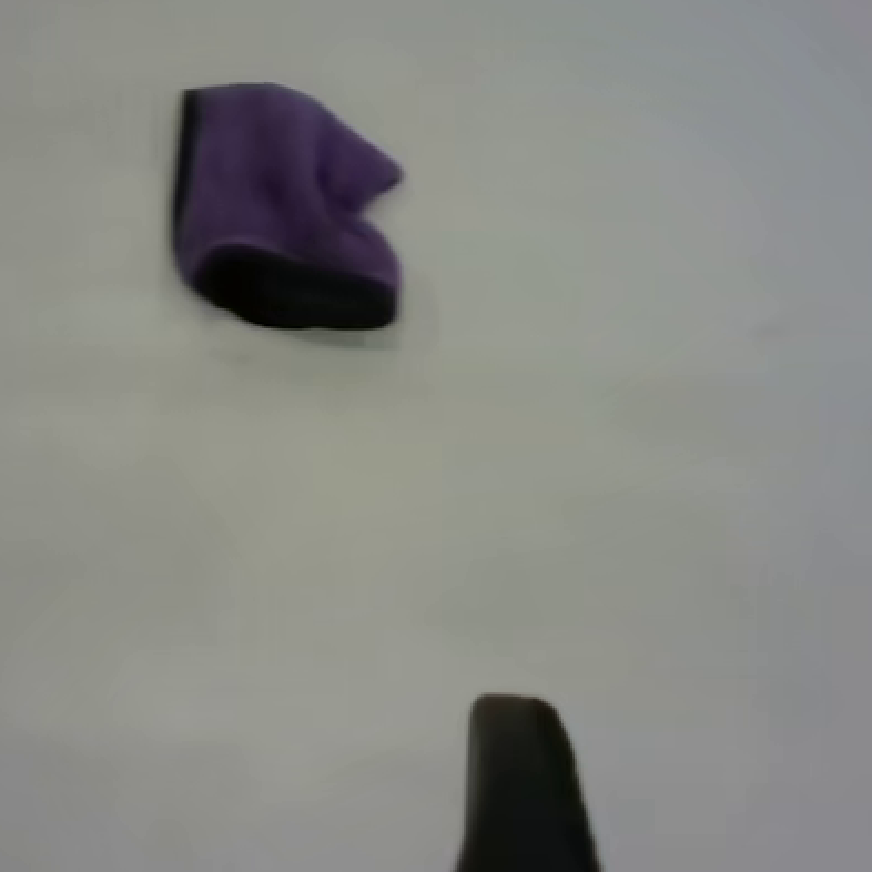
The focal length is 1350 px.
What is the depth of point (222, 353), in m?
0.556
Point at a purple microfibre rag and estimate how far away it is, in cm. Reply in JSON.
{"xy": [271, 240], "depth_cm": 56.2}
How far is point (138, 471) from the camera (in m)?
0.529
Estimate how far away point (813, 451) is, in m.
0.531
